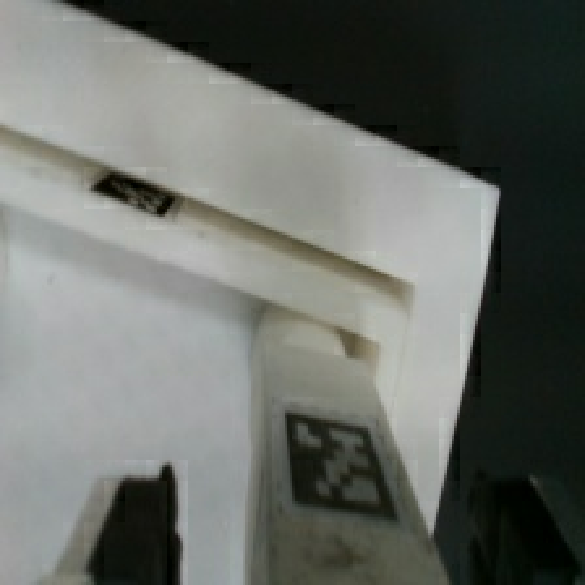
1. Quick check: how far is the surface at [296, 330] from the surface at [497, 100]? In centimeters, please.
About 8.2 centimeters apart.
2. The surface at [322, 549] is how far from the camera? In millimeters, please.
It's roughly 69 millimeters from the lens.
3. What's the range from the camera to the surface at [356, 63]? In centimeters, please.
Looks like 13.5 centimeters.
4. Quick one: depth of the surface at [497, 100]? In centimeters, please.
14.0 centimeters, roughly.
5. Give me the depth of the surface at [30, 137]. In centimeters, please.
Its depth is about 10.8 centimeters.
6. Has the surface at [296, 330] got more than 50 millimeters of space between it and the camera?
Yes
